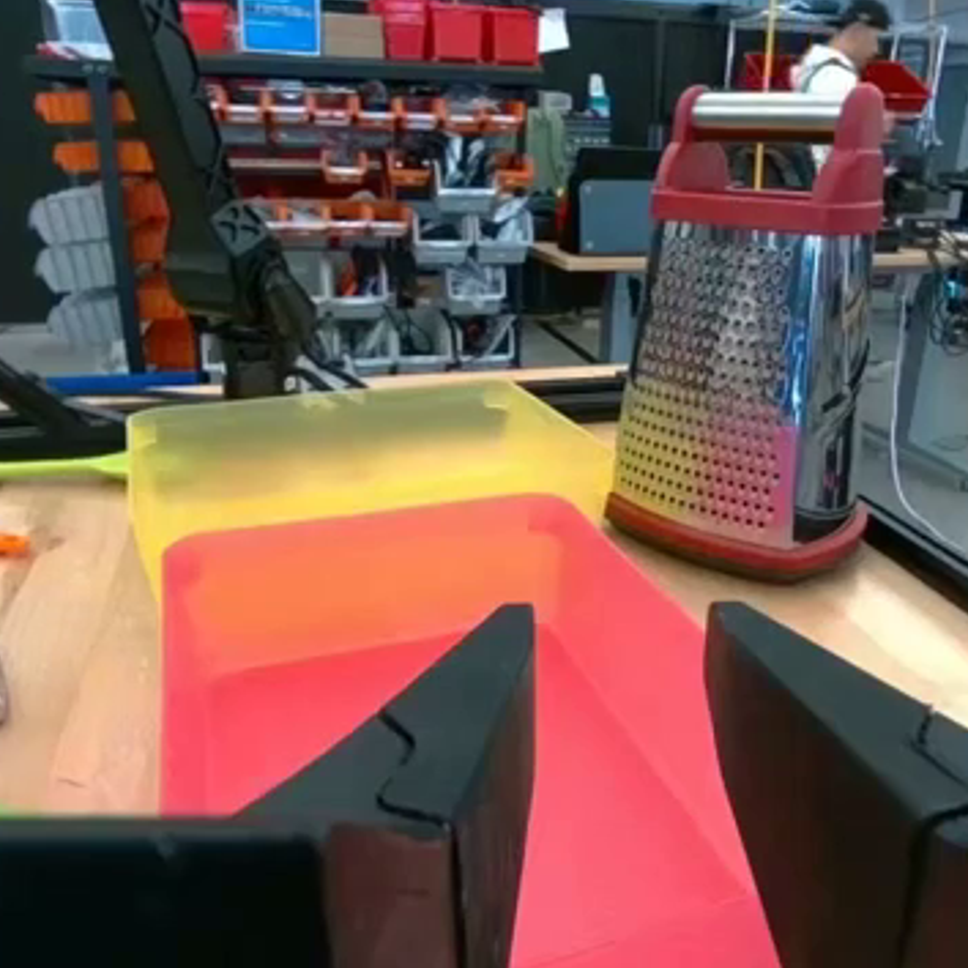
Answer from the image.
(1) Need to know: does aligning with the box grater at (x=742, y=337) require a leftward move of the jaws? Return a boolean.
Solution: false
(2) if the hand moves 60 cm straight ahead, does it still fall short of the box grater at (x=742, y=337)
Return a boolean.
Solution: false
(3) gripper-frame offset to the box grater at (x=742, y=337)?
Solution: 10.2 cm right / 3.9 cm down / 38.4 cm forward
